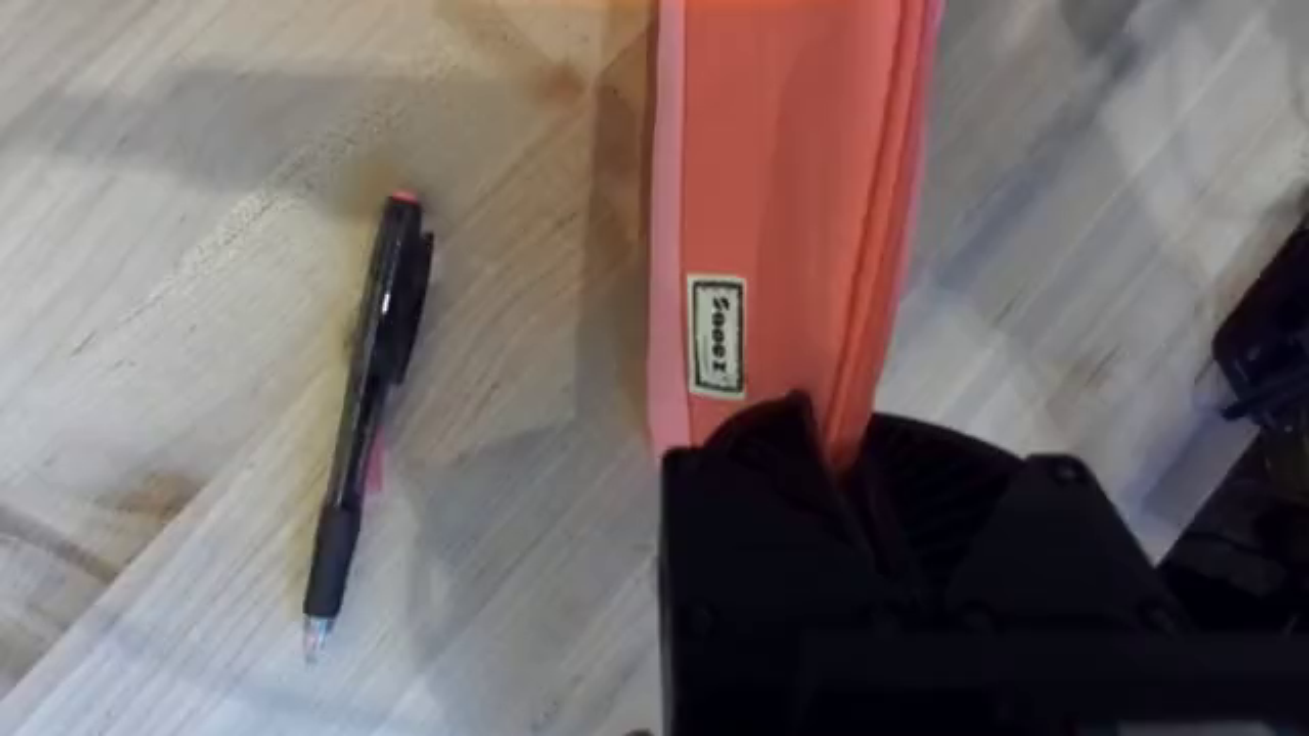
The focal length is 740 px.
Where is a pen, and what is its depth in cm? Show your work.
Pixel: (363, 450)
Opposite edges: (324, 645), (414, 194)
Span in pixels = √((414 − 324)² + (645 − 194)²) = 460 px
True span ≈ 14.2 cm
Distance from the camera = focal length × true span / span in pixels = 740 × 14.2 / 460 = 22.8 cm
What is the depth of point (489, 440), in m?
0.245
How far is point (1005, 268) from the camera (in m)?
0.313
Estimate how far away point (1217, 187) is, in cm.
35.3
